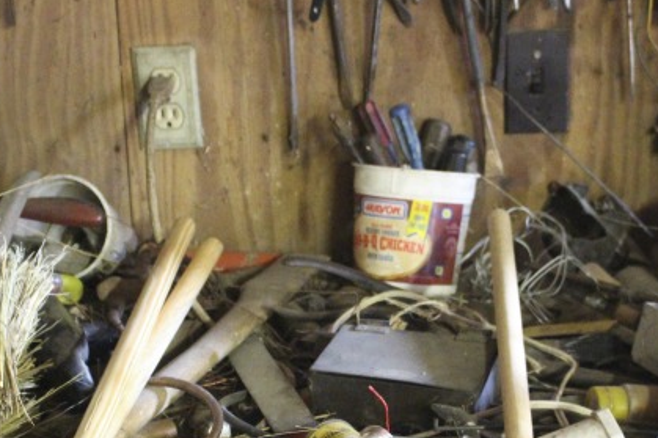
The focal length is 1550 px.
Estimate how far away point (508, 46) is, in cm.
178.1
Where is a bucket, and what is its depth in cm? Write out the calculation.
Position in the image: (412, 225)
Endpoints: (396, 168), (431, 294)
Size in pixels = √((431 − 396)² + (294 − 168)²) = 131 px
True size ≈ 14.8 cm
Distance = focal length × true size / size in pixels = 1550 × 14.8 / 131 = 175.1 cm
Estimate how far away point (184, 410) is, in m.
1.565
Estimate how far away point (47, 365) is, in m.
1.522
